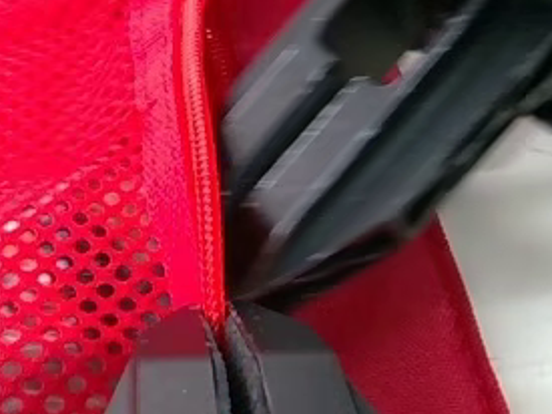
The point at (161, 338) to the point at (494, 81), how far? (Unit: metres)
Roughly 0.064 metres
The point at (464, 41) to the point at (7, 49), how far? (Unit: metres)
Roughly 0.094 metres
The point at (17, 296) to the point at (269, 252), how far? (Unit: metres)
Roughly 0.041 metres
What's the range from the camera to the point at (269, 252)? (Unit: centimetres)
Roughly 11.6 centimetres
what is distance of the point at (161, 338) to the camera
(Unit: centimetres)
Roughly 8.0 centimetres
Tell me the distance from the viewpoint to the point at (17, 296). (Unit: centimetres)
Roughly 12.2 centimetres
